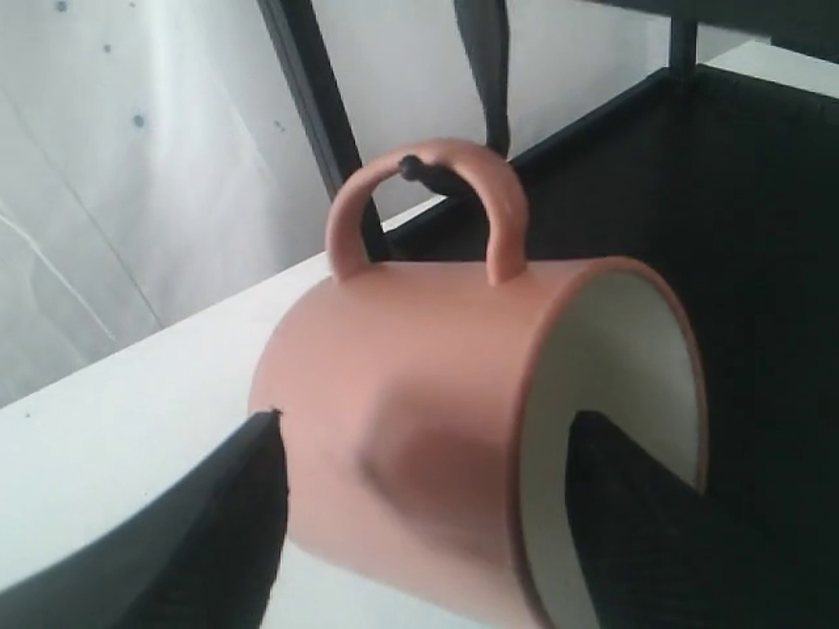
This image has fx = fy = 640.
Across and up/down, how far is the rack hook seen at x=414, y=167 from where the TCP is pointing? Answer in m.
Left 0.002 metres and up 0.049 metres.
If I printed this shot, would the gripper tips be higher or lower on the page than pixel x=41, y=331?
Lower.
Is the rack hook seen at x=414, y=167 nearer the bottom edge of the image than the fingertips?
No.
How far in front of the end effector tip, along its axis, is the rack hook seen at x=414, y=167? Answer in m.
0.028 metres.
